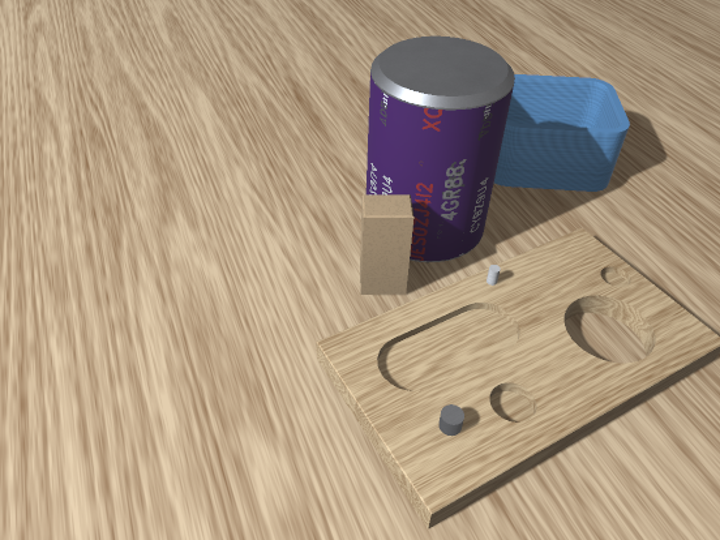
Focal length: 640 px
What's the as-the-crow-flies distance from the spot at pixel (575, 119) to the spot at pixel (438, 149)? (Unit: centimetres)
19.8 cm
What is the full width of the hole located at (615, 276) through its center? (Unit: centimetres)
1.6 cm
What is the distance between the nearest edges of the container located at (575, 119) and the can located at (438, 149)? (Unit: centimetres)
3.2 cm
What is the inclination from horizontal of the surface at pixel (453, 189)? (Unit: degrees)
90°
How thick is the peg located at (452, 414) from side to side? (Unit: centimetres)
1.0 cm
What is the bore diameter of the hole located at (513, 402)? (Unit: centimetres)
2.1 cm
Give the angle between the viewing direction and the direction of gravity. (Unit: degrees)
45°
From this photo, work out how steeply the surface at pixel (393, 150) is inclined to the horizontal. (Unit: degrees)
90°
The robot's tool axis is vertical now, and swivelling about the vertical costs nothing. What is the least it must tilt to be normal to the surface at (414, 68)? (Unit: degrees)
0°
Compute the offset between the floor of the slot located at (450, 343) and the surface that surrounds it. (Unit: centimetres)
0.5 cm
